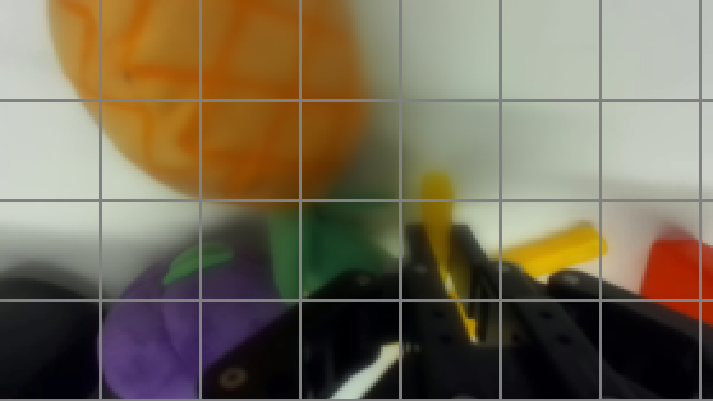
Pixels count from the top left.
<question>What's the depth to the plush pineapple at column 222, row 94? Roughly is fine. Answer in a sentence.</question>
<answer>I'd estimate 101 mm.</answer>
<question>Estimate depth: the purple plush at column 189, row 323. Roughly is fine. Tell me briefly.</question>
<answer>Roughly 155 mm.</answer>
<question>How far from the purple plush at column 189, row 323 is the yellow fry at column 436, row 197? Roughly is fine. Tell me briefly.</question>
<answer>~108 mm</answer>
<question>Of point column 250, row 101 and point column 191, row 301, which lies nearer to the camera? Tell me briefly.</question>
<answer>Point column 250, row 101, I think.</answer>
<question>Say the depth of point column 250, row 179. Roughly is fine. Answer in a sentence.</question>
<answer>The depth is 115 mm.</answer>
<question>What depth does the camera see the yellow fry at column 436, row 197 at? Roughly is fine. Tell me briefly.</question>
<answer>Roughly 168 mm from the viewpoint.</answer>
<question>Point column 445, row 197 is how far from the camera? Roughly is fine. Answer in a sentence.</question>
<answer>Point column 445, row 197 sits about 168 mm away.</answer>
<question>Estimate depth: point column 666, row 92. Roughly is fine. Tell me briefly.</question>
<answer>171 mm from the camera.</answer>
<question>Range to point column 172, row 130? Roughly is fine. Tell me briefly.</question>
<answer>102 mm from the camera.</answer>
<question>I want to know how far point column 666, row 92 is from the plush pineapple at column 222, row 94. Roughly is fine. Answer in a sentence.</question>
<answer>I get 178 mm.</answer>
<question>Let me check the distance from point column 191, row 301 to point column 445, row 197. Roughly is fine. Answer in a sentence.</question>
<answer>I'd say 108 mm.</answer>
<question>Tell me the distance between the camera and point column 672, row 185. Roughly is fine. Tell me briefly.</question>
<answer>Close to 186 mm.</answer>
